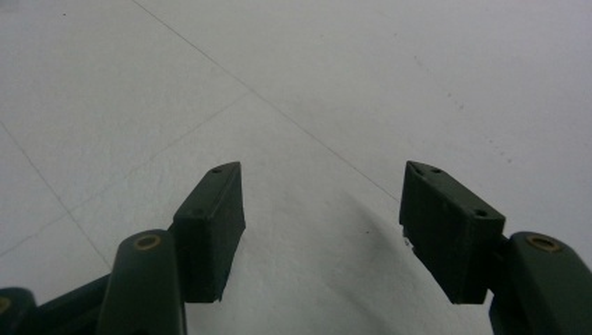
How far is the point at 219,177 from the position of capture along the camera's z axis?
0.277ft

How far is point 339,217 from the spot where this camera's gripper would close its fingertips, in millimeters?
18

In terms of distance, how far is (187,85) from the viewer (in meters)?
0.151

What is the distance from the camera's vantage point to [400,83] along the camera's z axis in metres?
0.165

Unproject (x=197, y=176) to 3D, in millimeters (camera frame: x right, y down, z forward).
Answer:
(-40, 4, 125)

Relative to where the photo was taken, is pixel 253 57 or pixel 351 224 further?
pixel 253 57

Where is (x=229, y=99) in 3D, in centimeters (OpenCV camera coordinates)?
(-3.2, -3.3, 14.8)

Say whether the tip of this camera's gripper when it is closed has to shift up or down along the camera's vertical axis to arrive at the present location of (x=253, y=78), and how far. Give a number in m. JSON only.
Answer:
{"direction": "up", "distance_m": 0.052}

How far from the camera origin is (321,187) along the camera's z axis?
12.7 centimetres

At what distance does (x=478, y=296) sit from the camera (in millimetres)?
69

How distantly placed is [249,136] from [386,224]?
7.0 centimetres

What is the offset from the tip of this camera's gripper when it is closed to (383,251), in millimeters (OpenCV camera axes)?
(24, 25, 2)

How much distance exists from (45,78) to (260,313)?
0.151 m

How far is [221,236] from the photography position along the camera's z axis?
0.243 feet

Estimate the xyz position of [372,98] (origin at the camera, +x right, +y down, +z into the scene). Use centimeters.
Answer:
(4.0, -3.5, 15.6)

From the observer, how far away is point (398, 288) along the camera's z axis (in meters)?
0.108

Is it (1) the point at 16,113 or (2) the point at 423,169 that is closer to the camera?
(2) the point at 423,169

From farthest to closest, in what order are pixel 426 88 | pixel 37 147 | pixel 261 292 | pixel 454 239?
pixel 426 88
pixel 37 147
pixel 261 292
pixel 454 239

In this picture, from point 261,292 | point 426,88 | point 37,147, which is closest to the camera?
point 261,292

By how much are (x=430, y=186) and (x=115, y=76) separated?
6.04 inches

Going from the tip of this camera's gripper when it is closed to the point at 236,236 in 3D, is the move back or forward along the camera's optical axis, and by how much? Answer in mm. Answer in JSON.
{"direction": "back", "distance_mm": 21}

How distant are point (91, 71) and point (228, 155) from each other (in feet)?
0.287

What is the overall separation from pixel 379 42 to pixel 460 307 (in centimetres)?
14.6

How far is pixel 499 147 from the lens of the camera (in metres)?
0.146

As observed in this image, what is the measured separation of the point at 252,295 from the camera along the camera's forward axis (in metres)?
0.103

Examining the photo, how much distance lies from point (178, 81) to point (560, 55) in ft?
0.760
